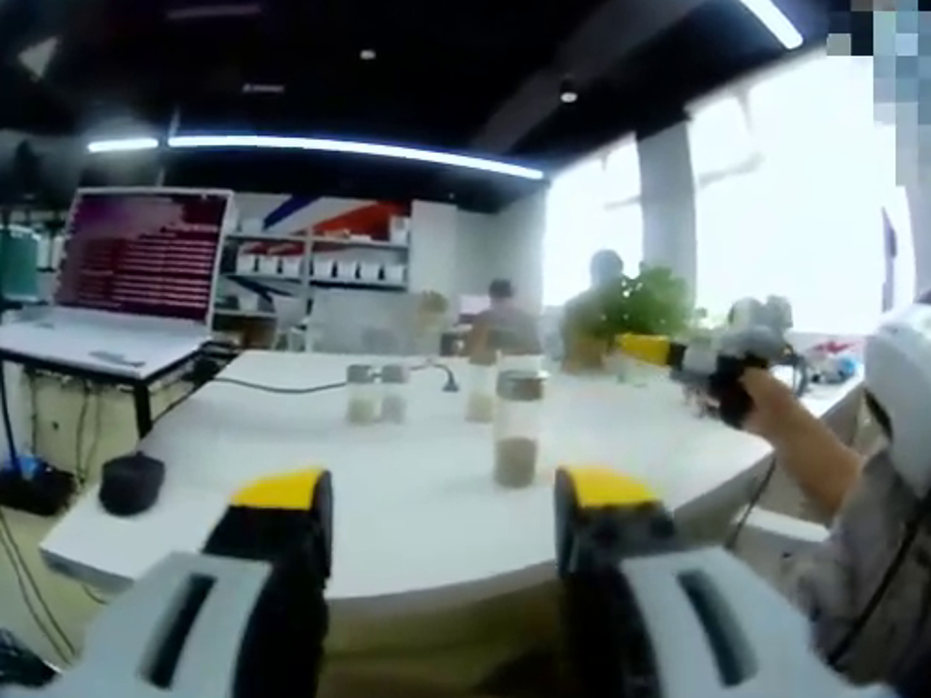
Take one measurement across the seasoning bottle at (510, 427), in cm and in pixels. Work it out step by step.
Real span ≈ 4.8 cm
Endpoints: (495, 426), (540, 430)
Span in the image = sqrt((540 - 495)^2 + (430 - 426)^2) = 45 px
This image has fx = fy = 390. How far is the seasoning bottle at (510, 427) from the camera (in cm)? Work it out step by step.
Distance from the camera = focal length * real span / span in the image = 390 * 4.8 / 45 = 41.6 cm
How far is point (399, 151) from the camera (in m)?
3.93
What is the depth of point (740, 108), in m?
2.00
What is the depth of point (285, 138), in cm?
351.2
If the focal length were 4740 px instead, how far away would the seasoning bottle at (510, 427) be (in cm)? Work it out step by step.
Distance from the camera = focal length * real span / span in the image = 4740 * 4.8 / 45 = 505.6 cm
